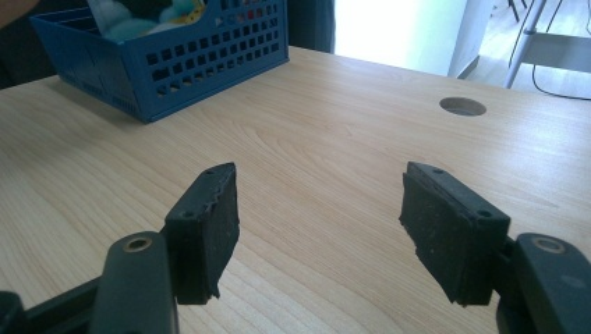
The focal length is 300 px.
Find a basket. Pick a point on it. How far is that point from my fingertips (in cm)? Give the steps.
Where the fingertips would meet: pixel (318, 184), depth ≈ 11.2 cm
Basket: pixel (194, 63), depth ≈ 36.3 cm
Forward = object depth − fingertip depth = 36.3 − 11.2 = 25.1 cm
Right of the fingertips ≈ -12.9 cm
Down from the fingertips ≈ -13.1 cm
Straight-line distance = √(forward² + right² + down²) = √(25.1² + (-12.9)² + (-13.1)²) = 31.1 cm
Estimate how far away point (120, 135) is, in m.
0.33
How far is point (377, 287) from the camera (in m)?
0.18
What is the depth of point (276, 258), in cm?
19.5
